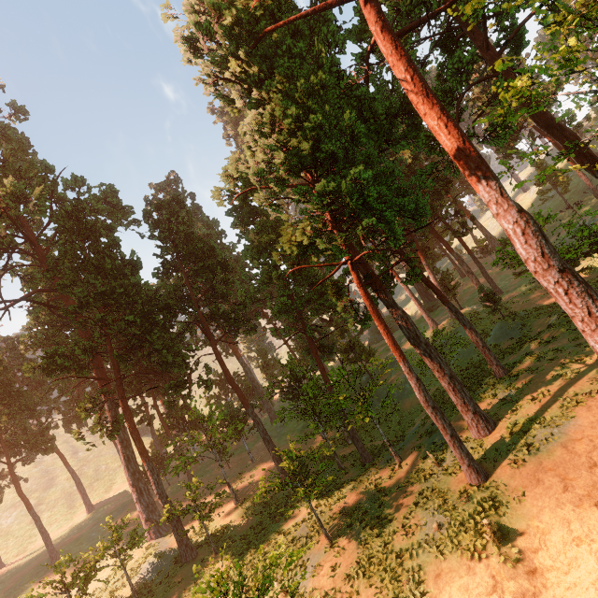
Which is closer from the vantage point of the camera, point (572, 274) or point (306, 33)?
point (572, 274)

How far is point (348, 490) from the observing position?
20469 mm

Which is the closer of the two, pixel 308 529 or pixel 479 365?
pixel 308 529

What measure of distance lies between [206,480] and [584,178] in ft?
189

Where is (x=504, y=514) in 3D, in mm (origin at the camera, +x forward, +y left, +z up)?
(11383, -7808, -8199)

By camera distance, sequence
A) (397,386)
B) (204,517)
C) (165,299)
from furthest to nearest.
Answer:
(397,386), (165,299), (204,517)

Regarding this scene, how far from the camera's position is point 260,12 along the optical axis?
1488cm

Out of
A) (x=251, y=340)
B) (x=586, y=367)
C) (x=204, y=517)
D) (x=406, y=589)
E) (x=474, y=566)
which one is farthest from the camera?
(x=251, y=340)

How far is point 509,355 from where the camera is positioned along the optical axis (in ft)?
74.6

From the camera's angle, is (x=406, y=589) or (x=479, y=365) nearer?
(x=406, y=589)

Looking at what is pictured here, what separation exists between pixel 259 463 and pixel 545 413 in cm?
2875

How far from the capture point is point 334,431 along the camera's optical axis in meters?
33.1

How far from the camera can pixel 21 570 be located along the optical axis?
111ft

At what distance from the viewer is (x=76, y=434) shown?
2461 centimetres

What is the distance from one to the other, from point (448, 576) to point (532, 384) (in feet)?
36.1

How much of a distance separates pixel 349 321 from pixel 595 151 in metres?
62.7

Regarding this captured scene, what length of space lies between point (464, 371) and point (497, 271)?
90.6 ft

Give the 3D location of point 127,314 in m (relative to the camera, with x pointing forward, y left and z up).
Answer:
(25.48, 14.61, -1.31)

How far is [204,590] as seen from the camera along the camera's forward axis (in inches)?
352

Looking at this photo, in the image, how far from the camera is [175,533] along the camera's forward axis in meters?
22.0

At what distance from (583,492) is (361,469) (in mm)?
15061

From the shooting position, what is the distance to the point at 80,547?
3322 cm

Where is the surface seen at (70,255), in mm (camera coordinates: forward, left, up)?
(26000, 19866, 3778)
